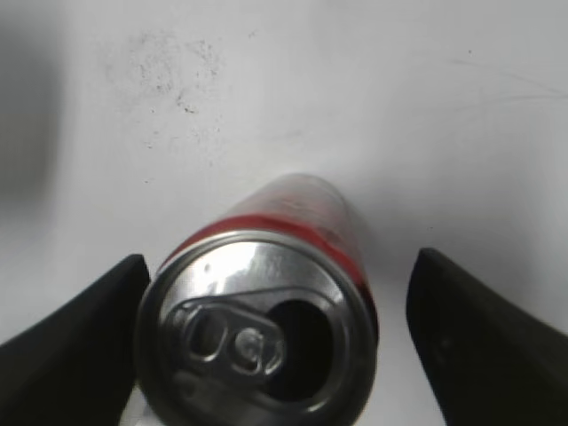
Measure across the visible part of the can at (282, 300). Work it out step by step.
True size ~ 5.0 cm
Opposite edges: (143, 300), (372, 300)
Apparent size = 372 - 143 = 229 px
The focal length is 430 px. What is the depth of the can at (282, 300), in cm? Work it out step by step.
Distance = focal length * true size / apparent size = 430 * 5.0 / 229 = 9.4 cm
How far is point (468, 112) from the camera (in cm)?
22.1
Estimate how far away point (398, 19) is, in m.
0.219
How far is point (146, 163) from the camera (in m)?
0.238
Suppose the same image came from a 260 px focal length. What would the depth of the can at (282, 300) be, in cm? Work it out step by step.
Distance = focal length * true size / apparent size = 260 * 5.0 / 229 = 5.7 cm
